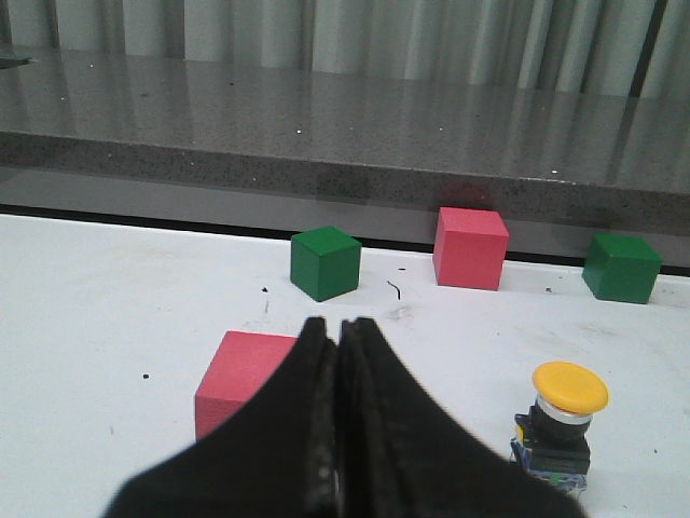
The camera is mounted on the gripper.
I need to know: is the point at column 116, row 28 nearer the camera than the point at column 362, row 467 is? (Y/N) N
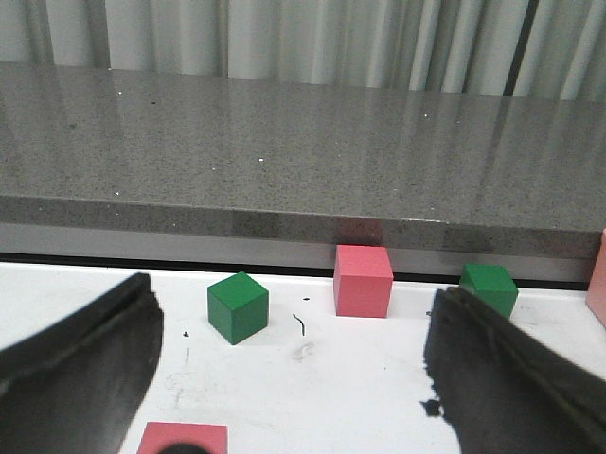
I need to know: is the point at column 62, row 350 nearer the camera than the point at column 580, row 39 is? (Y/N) Y
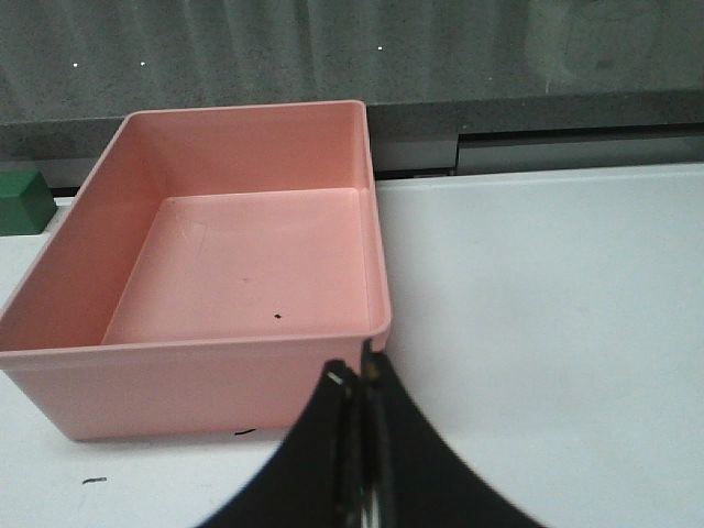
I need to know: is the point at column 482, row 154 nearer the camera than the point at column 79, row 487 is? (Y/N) N
